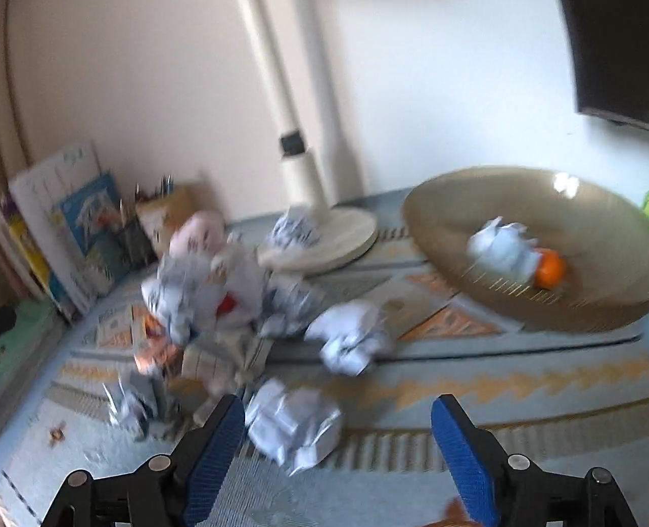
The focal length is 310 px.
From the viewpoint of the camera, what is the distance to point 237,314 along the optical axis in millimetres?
255

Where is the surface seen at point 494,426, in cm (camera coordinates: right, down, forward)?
(10.8, 9.9, 15.6)

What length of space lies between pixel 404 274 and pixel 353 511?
0.233 metres

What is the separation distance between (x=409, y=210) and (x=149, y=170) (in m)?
0.469

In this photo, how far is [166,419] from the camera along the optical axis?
0.192 meters

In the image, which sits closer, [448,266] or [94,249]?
[448,266]

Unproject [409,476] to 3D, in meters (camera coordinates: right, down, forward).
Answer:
(0.050, 0.122, 0.145)

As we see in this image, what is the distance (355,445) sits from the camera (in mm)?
172

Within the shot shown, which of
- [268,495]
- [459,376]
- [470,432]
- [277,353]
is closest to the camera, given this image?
[470,432]

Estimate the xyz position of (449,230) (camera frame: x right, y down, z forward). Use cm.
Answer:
(13.5, -4.0, 32.1)

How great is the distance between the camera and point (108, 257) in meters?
0.448

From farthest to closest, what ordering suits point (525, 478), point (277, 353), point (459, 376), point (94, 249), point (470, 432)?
point (94, 249) → point (277, 353) → point (459, 376) → point (470, 432) → point (525, 478)

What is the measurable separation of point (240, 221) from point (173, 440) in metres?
0.402

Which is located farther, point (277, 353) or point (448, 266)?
point (277, 353)

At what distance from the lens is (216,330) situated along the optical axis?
0.241 meters

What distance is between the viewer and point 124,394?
0.656 feet

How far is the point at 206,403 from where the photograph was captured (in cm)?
20.0

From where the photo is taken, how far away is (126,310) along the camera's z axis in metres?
0.364

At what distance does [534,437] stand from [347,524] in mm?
127

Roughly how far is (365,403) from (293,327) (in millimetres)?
94

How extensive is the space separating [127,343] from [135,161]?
1.200ft

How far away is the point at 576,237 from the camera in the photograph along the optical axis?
0.878 feet

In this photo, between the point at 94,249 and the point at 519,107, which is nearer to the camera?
the point at 519,107
